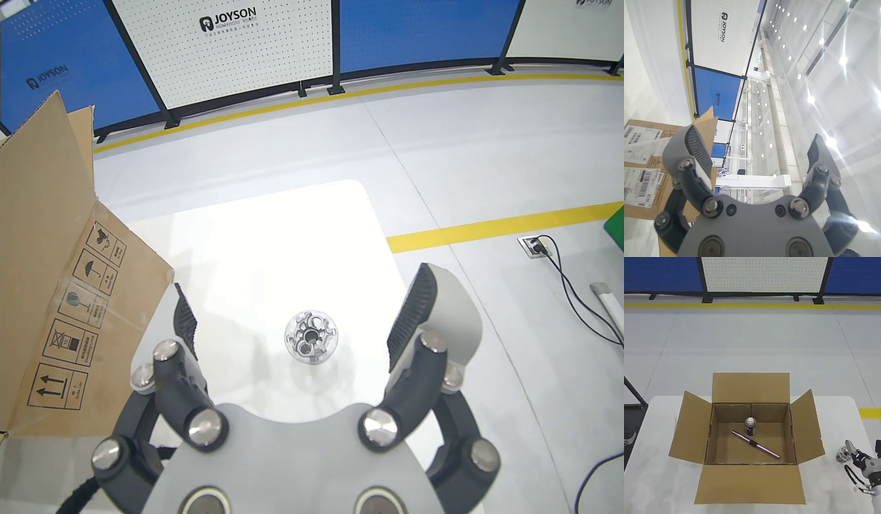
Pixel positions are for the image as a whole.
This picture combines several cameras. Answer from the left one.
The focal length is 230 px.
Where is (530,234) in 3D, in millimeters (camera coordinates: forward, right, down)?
(1033, 1060, -127)

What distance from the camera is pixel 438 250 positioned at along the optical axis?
104.4 centimetres

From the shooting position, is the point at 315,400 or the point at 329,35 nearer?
the point at 315,400

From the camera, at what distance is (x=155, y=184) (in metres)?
1.554

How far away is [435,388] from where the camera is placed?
0.220 feet

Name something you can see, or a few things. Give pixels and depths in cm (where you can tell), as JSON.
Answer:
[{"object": "white table", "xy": [272, 218], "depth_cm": 40.7}, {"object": "cable", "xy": [536, 246]}, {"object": "box", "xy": [73, 273], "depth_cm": 21.2}]

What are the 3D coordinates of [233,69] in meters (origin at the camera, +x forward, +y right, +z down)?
(1.794, -0.569, -1.549)

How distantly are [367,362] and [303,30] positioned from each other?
7.555 ft

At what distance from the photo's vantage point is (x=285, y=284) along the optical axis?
1.121 ft

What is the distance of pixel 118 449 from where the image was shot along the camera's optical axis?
0.209 feet

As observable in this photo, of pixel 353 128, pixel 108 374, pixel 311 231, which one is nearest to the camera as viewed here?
pixel 108 374

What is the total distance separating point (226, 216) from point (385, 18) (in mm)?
2222

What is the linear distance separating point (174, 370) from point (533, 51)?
3302mm

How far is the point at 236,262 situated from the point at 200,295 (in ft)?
0.228

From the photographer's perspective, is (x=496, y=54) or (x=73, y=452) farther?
(x=496, y=54)

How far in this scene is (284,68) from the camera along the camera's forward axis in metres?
1.829

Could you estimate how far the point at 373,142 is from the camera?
155.0 centimetres

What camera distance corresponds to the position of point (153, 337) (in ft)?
0.291
